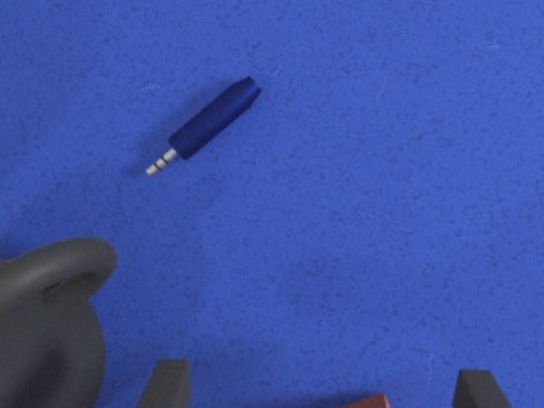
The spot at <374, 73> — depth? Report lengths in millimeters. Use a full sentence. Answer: Looking through the camera, the spot at <374, 73> is about 175 millimeters away.
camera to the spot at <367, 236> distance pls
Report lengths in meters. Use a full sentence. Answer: Along the camera's viewing axis, the spot at <367, 236> is 0.173 meters out.
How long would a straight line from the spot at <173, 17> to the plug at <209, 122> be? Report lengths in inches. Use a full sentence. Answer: Taking depth into account, the spot at <173, 17> and the plug at <209, 122> are 1.8 inches apart.
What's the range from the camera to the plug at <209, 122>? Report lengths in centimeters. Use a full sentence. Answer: Along the camera's viewing axis, the plug at <209, 122> is 17.3 centimeters out.
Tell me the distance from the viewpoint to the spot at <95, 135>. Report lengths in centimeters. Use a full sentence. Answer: Seen from the camera, the spot at <95, 135> lies at a depth of 19.0 centimeters.
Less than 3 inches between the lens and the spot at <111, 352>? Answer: no
